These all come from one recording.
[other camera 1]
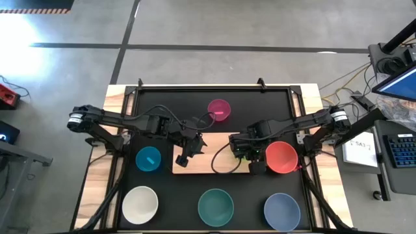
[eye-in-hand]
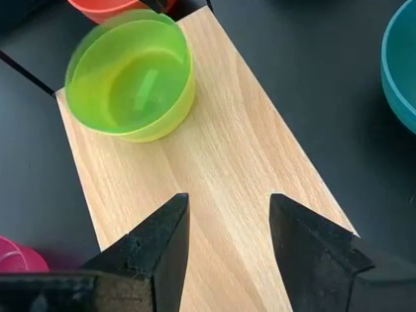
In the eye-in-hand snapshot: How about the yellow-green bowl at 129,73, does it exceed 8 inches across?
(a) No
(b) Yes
a
